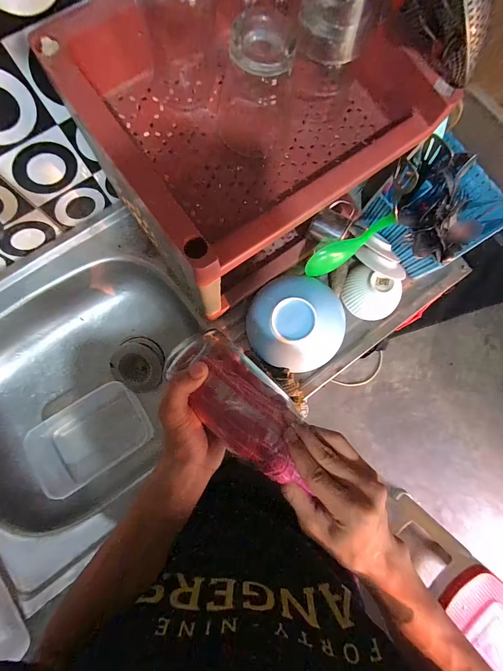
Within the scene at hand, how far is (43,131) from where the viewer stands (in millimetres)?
384

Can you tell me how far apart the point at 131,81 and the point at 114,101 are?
0.03 meters

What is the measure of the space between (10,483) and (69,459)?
4.51 inches

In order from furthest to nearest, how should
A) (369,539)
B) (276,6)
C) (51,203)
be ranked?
(51,203) > (276,6) > (369,539)

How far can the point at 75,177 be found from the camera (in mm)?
466

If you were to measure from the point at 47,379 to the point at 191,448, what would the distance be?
513 millimetres

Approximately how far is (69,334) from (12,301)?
121 millimetres

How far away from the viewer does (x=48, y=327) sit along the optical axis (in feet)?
1.99

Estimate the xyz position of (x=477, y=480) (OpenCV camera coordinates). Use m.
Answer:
(1.003, 0.645, 1.342)

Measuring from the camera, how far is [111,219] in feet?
1.83

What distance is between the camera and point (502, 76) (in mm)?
378

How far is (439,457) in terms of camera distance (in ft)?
4.47

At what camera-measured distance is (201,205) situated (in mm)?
360

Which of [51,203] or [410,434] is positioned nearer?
[51,203]

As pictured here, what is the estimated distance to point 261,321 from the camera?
534 mm

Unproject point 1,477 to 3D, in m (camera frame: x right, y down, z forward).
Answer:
(-0.480, 0.272, 0.580)

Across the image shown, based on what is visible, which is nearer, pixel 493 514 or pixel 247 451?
pixel 247 451

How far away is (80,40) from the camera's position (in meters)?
0.30

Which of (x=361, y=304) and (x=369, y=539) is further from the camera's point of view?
(x=361, y=304)

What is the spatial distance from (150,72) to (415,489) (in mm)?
1628

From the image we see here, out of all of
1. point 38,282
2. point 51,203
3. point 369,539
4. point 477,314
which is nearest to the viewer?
point 369,539

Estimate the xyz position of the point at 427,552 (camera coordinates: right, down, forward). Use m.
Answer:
(0.733, 0.906, 1.261)

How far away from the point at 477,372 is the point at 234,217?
1446 mm
